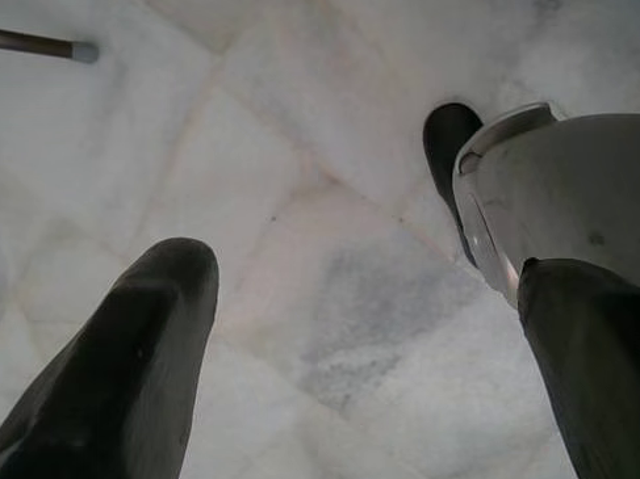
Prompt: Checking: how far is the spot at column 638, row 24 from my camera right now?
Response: 54.6 cm.

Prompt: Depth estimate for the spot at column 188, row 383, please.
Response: 8.4 cm.

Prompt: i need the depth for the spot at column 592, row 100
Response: 57.0 cm.

